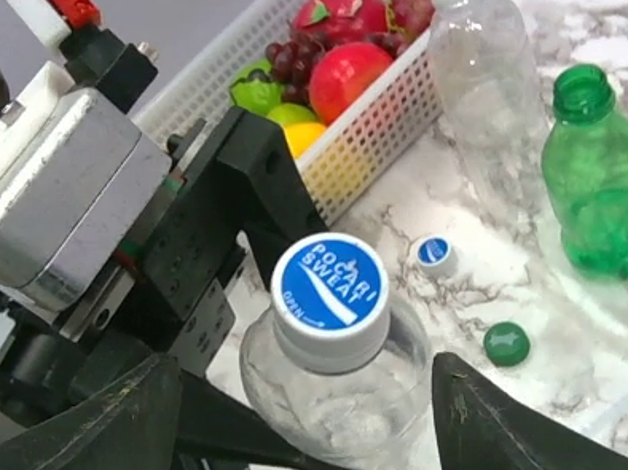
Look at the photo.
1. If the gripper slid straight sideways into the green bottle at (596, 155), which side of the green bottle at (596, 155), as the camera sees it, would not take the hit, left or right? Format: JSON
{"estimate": "right"}
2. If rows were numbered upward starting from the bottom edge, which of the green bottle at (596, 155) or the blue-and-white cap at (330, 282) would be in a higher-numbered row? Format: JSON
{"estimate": "the green bottle"}
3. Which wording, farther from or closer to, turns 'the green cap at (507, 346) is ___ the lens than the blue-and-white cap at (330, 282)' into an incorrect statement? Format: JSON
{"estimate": "closer to"}
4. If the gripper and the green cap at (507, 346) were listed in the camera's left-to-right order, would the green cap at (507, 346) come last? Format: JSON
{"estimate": "yes"}
